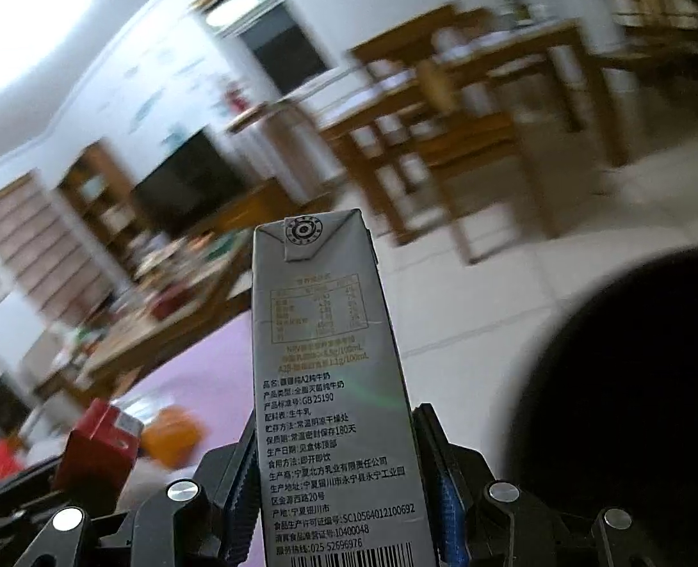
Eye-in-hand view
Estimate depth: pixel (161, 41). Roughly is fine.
334 cm
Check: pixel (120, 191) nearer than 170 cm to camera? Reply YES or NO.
NO
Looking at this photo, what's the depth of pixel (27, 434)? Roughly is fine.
272 cm
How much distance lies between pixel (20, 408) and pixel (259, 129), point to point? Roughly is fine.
370 cm
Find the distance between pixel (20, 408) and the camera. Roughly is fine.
281 cm
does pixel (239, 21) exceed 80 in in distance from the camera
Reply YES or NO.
YES
